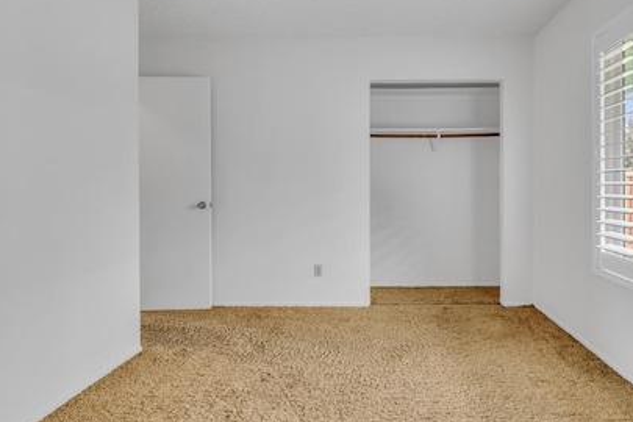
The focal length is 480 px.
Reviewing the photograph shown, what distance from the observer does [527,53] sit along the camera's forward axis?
400cm

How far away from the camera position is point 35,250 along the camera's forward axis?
2.38 meters

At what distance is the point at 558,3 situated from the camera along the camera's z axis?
3.21 metres

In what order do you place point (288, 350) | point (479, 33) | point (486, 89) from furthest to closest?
point (486, 89) > point (479, 33) > point (288, 350)

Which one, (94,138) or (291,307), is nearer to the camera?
(94,138)

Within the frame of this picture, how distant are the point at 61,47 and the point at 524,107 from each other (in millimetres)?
3416

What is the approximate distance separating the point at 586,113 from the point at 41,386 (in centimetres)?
335

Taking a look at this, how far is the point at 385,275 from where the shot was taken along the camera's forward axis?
501cm

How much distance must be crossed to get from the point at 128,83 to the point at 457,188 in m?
3.16

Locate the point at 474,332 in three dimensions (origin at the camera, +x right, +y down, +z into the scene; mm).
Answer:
(1158, 879, 3445)

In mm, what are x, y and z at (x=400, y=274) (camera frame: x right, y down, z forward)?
(894, 651, 4982)

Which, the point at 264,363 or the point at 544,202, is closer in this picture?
the point at 264,363

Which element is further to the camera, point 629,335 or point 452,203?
point 452,203

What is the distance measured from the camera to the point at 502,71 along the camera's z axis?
159 inches

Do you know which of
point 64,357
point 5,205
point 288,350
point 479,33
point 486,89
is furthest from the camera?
point 486,89

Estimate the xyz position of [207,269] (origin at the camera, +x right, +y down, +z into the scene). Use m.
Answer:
(-0.89, 0.49, 4.30)

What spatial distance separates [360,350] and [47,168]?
2031 millimetres

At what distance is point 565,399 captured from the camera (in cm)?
228

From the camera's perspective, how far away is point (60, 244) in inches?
100

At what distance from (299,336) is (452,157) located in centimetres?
245

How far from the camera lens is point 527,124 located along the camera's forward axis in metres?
4.02

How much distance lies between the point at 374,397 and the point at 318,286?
191 cm

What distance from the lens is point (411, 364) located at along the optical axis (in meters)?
2.89
